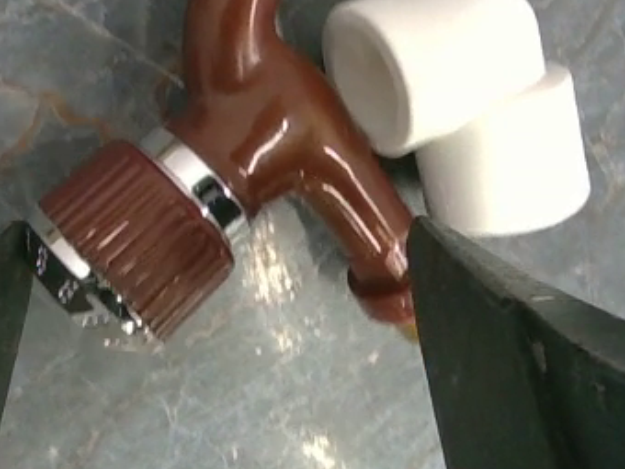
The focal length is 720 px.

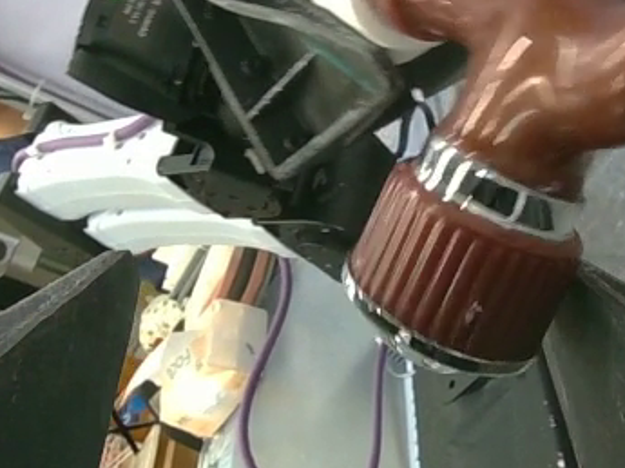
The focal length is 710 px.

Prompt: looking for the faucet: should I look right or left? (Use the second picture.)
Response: right

